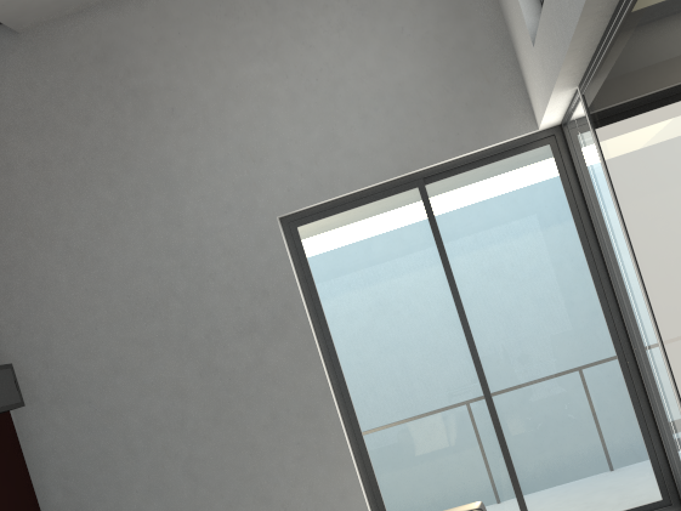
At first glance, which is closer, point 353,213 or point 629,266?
point 629,266

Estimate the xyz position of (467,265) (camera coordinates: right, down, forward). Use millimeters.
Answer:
(868, 68, 7344)

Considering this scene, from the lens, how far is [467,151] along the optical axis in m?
7.24

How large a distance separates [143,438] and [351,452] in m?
1.46

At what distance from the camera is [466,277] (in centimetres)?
734

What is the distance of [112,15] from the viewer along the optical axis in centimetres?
759

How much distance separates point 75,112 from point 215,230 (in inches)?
51.1

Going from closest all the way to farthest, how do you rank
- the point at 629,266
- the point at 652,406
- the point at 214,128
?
the point at 629,266 < the point at 652,406 < the point at 214,128

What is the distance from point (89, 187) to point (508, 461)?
11.4 ft

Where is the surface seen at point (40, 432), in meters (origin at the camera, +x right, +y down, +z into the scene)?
(-2.13, 1.26, 7.56)

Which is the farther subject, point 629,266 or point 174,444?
point 174,444

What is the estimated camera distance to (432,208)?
7.38 metres

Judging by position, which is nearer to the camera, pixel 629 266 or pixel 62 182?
pixel 629 266

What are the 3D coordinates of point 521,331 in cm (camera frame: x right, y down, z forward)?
(123, 52, 728)

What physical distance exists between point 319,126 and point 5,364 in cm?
263

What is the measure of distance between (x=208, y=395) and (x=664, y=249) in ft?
11.9

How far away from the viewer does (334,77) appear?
24.2ft

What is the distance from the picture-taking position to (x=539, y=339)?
286 inches

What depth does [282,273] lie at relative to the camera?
738 cm

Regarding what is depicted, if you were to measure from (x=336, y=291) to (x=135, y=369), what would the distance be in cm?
151

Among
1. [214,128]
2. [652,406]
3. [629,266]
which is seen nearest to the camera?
[629,266]

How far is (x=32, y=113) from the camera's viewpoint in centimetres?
764

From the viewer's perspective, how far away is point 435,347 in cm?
733
